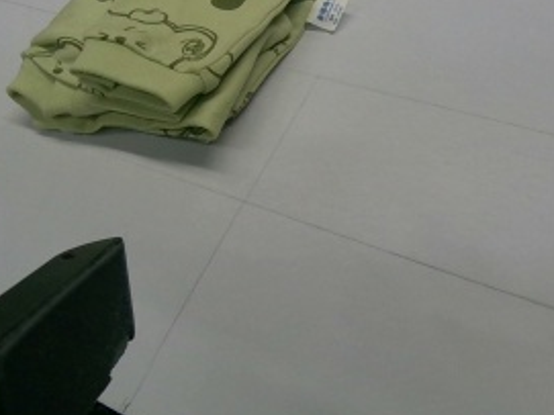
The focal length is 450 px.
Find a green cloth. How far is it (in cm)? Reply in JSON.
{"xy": [150, 60], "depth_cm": 22.0}
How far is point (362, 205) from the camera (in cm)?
21.6
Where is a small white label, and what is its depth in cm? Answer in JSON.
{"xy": [328, 11], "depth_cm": 27.7}
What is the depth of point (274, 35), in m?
0.256
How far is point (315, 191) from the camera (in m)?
0.223
